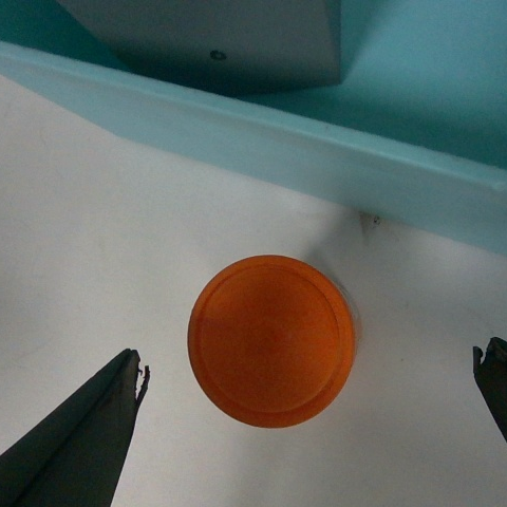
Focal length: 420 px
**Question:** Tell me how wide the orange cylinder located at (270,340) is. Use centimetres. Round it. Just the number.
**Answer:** 5

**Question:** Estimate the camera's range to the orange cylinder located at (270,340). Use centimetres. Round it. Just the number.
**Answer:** 11

